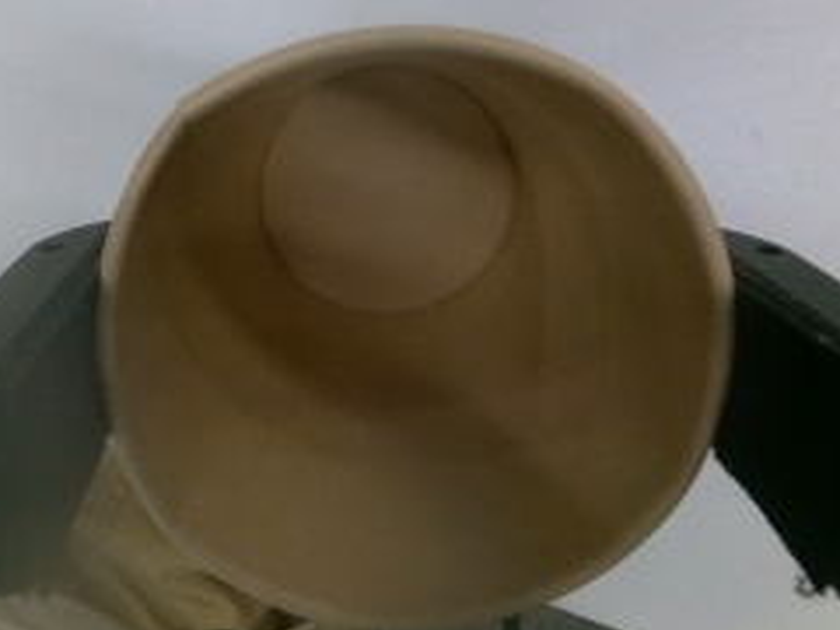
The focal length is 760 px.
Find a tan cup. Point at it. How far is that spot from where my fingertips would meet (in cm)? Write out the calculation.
Where the fingertips would meet: at (388, 264), depth ~ 11.2 cm
Tan cup: at (418, 274), depth ~ 17.3 cm
Ahead = object depth - fingertip depth = 17.3 - 11.2 = 6.1 cm
Right of the fingertips ~ 1.2 cm
Down from the fingertips ~ 0.6 cm
Distance = sqrt(ahead**2 + right**2 + down**2) = sqrt(6.1**2 + 1.2**2 + 0.6**2) = 6.2 cm
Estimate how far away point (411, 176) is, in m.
0.165
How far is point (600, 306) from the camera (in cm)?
11.7
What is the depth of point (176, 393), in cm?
10.1
